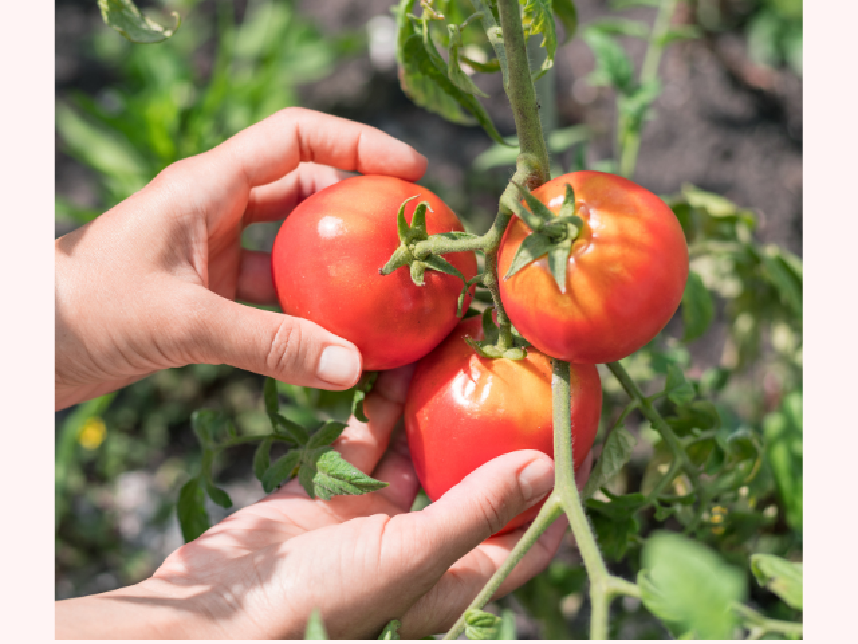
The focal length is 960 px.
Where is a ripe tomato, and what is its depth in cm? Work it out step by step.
Position in the image: (489, 411)
Edge pixels: (406, 421), (599, 397)
Apparent size = √((599 − 406)² + (421 − 397)²) = 194 px
Real size ≈ 7.2 cm
Distance from the camera = focal length × real size ÷ apparent size = 960 × 7.2 ÷ 194 = 35.6 cm
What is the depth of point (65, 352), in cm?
37.4
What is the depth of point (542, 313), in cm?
31.4
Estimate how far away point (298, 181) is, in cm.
45.9
